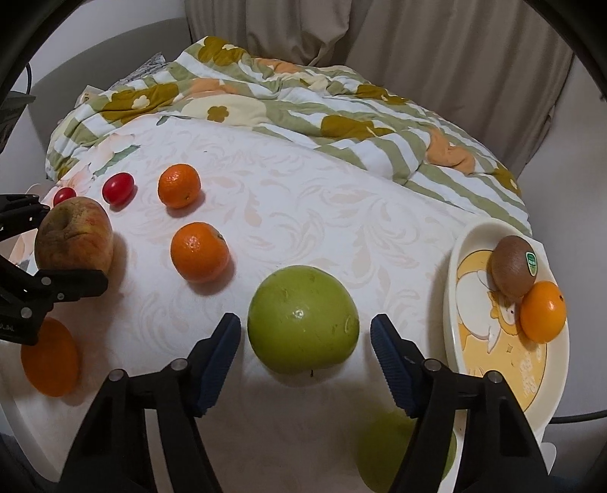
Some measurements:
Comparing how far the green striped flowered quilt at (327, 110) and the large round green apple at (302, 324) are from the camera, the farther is the green striped flowered quilt.
